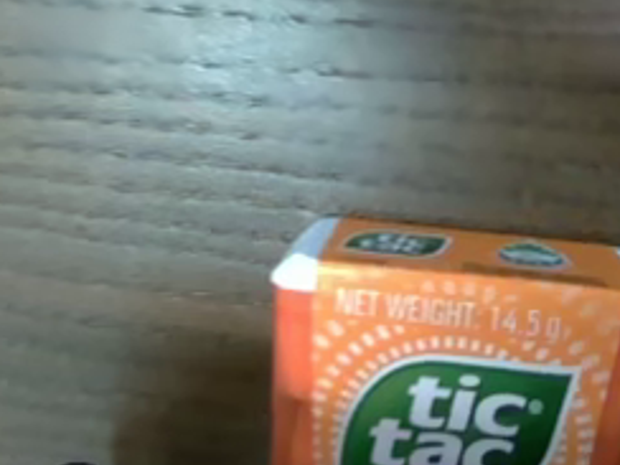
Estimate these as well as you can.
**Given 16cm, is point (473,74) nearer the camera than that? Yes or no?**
Yes.

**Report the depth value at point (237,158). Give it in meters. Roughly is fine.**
0.09m or so.

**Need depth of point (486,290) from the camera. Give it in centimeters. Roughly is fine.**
8cm, roughly.

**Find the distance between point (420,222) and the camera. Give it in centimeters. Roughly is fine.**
Roughly 9cm from the viewpoint.

